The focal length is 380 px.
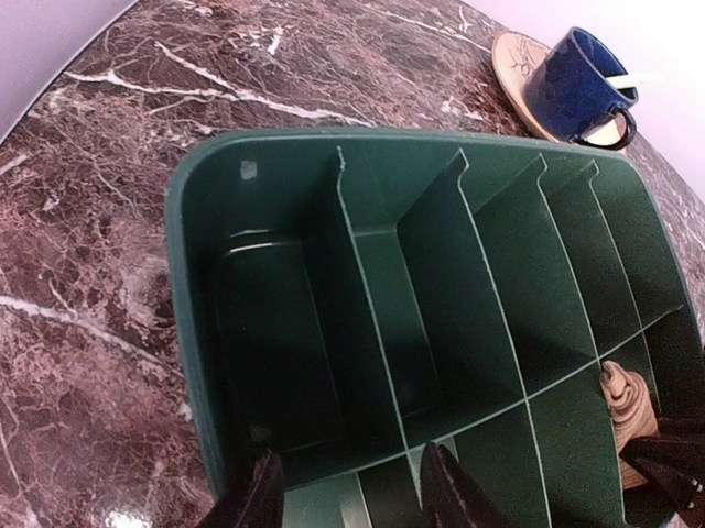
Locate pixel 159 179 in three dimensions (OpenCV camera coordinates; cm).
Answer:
(-10.4, -4.9, 19.4)

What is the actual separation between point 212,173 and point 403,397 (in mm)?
150

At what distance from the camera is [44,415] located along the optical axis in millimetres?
135

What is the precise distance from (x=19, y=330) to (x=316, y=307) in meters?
0.162

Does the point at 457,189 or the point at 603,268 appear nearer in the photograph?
the point at 457,189

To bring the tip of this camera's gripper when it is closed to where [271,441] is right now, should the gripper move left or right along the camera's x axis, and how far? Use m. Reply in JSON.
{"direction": "left", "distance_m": 0.038}

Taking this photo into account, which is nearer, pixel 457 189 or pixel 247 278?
pixel 457 189

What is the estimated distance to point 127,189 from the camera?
0.186 metres

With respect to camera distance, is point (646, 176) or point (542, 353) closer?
point (542, 353)

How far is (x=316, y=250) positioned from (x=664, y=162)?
627 mm

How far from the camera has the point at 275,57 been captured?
0.827 feet

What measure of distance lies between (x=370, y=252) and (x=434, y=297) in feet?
0.148

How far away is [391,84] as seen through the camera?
0.909 feet

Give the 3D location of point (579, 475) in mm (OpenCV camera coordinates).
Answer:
(134, 119, 162)

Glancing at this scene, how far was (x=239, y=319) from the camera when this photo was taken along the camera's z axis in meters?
0.185

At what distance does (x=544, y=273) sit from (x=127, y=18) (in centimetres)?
35.5

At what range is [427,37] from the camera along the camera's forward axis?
0.322 metres

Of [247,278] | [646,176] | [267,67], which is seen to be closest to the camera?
[247,278]

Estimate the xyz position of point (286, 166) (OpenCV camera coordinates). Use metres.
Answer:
(-0.022, -0.039, 0.146)

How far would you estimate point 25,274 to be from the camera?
0.153 meters

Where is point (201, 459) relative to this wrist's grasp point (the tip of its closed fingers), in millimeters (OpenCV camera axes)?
(-69, 40, 64)

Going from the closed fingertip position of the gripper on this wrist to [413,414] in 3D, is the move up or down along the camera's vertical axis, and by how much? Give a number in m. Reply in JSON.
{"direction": "down", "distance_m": 0.031}

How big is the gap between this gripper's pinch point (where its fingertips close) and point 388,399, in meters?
0.048

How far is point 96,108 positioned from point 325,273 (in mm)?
186

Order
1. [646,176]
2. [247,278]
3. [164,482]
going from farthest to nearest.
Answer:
1. [646,176]
2. [247,278]
3. [164,482]

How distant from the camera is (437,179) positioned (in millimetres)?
180

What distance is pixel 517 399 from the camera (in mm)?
150
